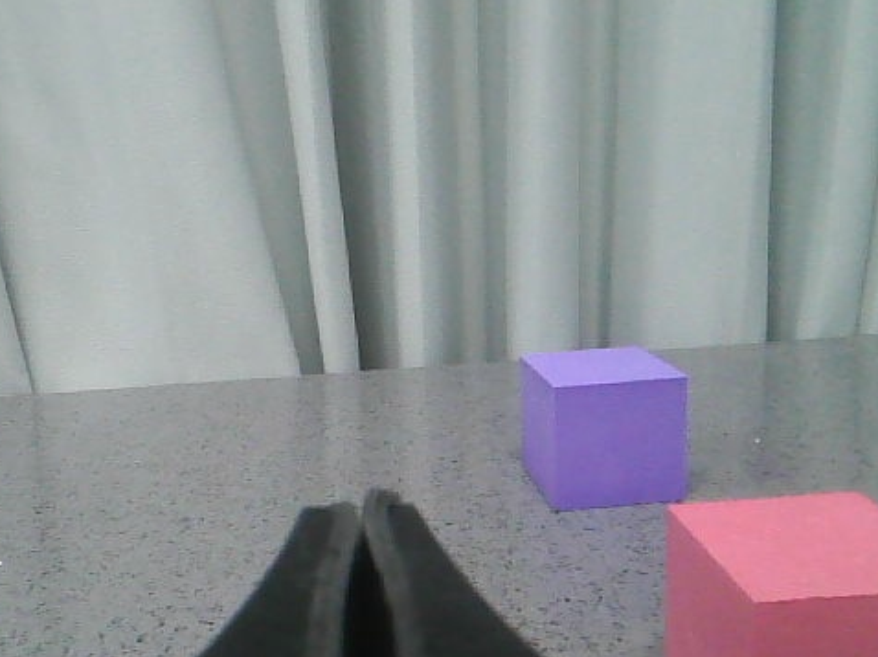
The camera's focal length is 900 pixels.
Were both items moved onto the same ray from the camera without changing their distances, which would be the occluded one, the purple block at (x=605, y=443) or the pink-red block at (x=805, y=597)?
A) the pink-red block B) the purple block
B
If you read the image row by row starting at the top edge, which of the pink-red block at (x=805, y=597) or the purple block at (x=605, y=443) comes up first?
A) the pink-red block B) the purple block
B
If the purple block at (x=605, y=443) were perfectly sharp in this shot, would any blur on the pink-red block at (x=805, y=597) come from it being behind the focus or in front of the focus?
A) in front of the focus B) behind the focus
A
